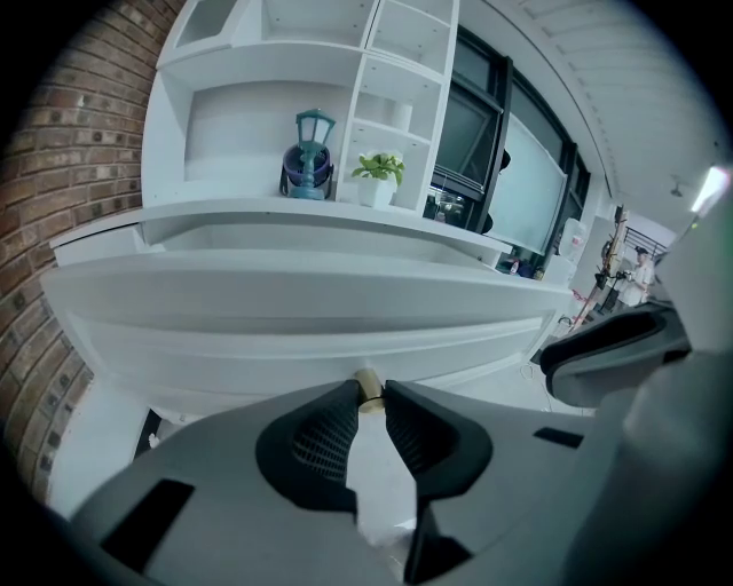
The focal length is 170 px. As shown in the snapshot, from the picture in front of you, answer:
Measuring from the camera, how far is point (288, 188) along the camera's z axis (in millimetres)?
498

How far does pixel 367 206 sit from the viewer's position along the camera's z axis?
0.400 meters

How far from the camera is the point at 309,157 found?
0.919 feet

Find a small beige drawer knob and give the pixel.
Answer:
(369, 381)

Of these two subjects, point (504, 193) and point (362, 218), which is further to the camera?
point (504, 193)

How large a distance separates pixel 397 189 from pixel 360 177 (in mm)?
375

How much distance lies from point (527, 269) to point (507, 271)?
395mm

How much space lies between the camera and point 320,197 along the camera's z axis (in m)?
0.317

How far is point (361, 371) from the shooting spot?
4.01 inches

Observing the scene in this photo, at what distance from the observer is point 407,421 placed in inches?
2.99

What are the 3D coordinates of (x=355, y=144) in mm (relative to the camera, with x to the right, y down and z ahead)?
(-49, -595, 559)

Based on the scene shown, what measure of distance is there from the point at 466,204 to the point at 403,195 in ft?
3.478

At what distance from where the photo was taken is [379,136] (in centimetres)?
45.7

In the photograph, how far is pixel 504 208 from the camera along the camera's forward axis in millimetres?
1339

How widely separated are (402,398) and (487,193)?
1692 millimetres

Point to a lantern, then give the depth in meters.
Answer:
(312,171), 0.297 meters

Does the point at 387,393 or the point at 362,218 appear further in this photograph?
the point at 362,218

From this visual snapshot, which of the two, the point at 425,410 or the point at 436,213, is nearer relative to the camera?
the point at 425,410

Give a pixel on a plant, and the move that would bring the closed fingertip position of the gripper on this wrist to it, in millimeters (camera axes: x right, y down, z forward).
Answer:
(378, 173), offset (16, -325, 231)

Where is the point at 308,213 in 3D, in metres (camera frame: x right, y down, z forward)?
(-0.064, -0.089, 0.173)
